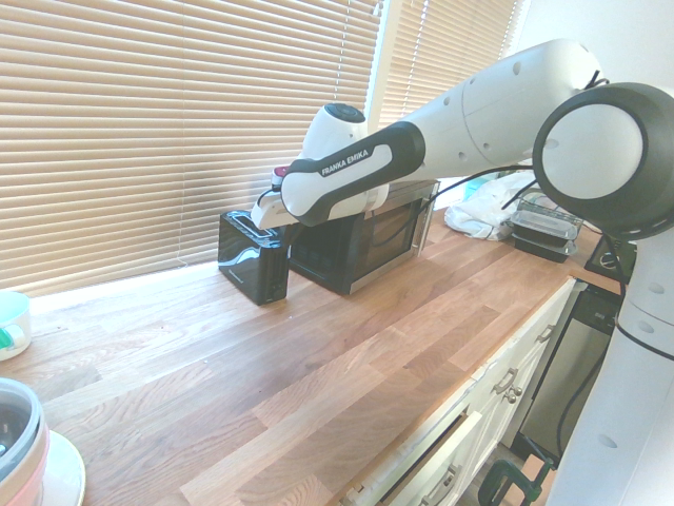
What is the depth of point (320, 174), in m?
0.565
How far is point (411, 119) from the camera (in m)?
0.481
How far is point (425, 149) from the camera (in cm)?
47.3
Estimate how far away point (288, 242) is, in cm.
88.8
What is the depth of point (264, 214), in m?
0.745
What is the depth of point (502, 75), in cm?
41.3
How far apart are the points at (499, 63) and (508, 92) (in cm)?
4.3
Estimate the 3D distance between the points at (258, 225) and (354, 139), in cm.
24.1
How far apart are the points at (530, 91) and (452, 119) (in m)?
0.084
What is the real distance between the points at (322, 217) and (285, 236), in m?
0.273
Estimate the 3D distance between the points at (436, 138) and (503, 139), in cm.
7.2
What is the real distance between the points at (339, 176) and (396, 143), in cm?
9.5
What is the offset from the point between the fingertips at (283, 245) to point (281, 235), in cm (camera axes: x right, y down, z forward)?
-0.1, -1.9, -2.7
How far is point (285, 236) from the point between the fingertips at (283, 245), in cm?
4.9
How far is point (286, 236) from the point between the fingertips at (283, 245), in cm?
5.0
